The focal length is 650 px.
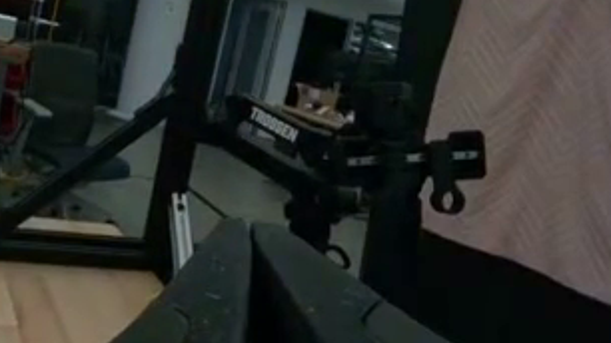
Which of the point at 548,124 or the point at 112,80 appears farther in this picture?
the point at 112,80

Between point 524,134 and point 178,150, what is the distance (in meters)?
1.098

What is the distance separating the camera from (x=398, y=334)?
0.231ft

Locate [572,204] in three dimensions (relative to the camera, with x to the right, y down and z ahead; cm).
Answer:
(56.6, 6.9, 151.4)

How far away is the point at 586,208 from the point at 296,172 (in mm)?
871

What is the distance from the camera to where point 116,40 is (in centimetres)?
435.7

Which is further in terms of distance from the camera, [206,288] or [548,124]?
[548,124]

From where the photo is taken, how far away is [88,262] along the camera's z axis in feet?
2.507

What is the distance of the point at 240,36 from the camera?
447.9cm

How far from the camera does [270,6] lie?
4.531 meters

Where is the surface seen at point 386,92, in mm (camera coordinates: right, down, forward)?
(98, -101, 843)

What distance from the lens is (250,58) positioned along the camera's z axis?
452.2cm

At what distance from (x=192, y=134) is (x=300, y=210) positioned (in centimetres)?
18.9

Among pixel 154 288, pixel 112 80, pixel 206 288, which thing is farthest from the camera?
pixel 112 80

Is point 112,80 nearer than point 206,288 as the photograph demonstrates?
No

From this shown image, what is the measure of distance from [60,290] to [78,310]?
5.0cm

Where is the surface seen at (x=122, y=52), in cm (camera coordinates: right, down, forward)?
(-128.9, -83.6, 439.0)

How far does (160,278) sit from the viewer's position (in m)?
0.791

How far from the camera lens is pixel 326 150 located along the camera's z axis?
2.737 ft

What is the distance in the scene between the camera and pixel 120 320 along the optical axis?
2.131 feet

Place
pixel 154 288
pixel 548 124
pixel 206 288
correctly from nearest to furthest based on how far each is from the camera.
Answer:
pixel 206 288, pixel 154 288, pixel 548 124

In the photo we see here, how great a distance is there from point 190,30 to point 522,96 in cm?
112.5

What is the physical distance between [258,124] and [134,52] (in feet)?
12.203
